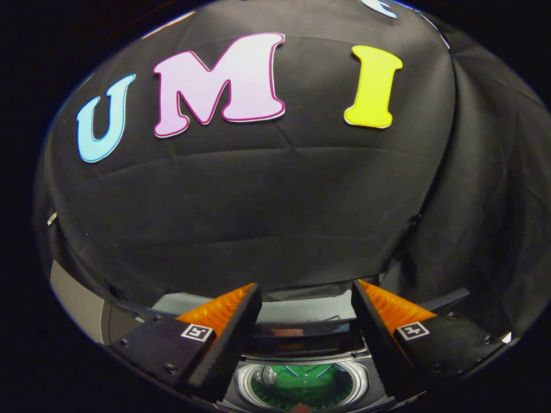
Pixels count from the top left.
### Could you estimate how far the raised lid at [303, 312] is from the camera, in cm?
80.9 centimetres.

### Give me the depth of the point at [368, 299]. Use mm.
I'd estimate 104 millimetres.

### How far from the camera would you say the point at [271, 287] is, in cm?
Around 80.1 centimetres.

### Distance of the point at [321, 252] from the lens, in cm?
It's roughly 68.2 centimetres from the lens.

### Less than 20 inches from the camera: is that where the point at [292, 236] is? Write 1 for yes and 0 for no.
0

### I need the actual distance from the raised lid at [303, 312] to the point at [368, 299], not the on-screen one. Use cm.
I get 89.2 centimetres.

